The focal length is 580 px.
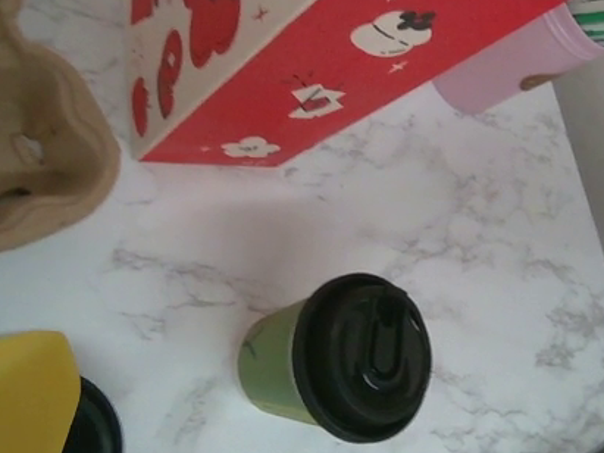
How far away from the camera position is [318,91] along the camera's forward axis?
0.306 m

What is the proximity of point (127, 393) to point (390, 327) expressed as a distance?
0.533 feet

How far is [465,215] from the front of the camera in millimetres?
548

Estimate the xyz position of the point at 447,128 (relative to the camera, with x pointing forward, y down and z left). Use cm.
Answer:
(56.5, -9.8, -14.7)

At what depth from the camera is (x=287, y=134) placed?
35.8 centimetres

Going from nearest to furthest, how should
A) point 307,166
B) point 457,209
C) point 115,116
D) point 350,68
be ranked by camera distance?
point 350,68 < point 115,116 < point 307,166 < point 457,209

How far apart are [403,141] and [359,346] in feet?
0.901

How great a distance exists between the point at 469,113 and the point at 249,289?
0.321 metres

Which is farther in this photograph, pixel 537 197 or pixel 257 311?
pixel 537 197

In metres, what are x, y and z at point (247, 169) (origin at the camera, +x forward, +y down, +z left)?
(0.433, -0.043, 0.040)

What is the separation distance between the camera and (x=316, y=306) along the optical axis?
30.8 cm

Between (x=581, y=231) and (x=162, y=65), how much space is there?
1.709 ft

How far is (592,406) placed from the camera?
585mm

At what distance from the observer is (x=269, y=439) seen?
1.297 feet

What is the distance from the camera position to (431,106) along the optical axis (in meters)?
0.561

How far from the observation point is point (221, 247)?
0.408m

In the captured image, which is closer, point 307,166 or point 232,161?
point 232,161

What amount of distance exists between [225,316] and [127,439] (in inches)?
3.64

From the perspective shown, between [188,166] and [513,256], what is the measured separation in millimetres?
345

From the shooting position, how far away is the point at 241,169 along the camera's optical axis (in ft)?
1.412

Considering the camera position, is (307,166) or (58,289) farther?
(307,166)

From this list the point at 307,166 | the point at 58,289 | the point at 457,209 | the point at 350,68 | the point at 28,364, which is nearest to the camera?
the point at 28,364

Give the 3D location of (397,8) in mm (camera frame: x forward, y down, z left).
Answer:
(235, -92, -40)
